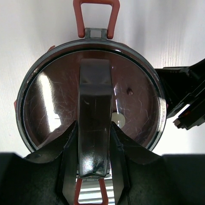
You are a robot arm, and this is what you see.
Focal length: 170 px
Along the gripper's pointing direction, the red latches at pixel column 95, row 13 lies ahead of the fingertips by 22 cm.
